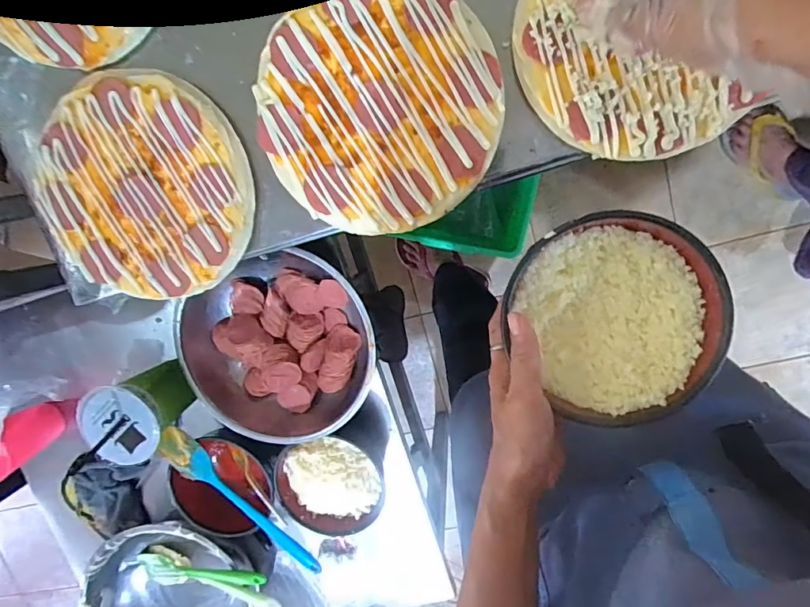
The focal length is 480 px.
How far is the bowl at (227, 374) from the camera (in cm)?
59.2
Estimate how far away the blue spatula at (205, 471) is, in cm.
61.4
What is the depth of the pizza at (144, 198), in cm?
42.9
